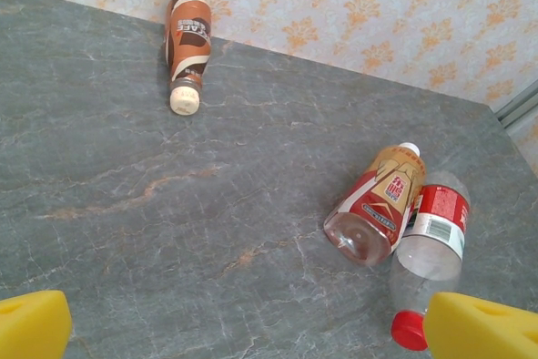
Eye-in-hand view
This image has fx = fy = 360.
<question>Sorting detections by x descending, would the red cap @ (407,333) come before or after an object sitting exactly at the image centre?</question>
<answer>before</answer>
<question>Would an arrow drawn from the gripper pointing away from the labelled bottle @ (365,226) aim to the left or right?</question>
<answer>left</answer>
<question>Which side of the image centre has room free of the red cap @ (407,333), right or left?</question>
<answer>left</answer>
